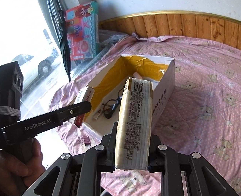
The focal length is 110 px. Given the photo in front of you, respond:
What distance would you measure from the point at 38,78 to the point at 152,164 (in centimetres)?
488.8

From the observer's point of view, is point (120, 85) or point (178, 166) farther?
point (120, 85)

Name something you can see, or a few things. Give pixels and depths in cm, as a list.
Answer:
- gold tissue pack (134, 125): 7.8 cm

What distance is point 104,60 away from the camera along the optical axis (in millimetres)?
676

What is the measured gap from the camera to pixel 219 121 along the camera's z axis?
0.727ft

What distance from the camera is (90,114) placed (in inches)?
15.37

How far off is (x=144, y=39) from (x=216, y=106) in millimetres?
619

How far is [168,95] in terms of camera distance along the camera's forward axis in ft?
1.046

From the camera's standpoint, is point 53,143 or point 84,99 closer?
point 84,99

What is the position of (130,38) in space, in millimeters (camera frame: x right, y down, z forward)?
(65, -408, 708)

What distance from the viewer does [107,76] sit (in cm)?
39.9

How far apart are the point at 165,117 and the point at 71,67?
2.767 ft

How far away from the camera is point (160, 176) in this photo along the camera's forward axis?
0.197 meters

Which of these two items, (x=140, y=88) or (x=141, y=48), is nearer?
(x=140, y=88)

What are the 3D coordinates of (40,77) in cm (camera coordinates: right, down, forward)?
(-321.7, -77.6, 365.0)

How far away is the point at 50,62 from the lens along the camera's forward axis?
12.524ft

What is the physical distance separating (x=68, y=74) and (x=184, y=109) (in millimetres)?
670

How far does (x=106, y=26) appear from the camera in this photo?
2.794ft
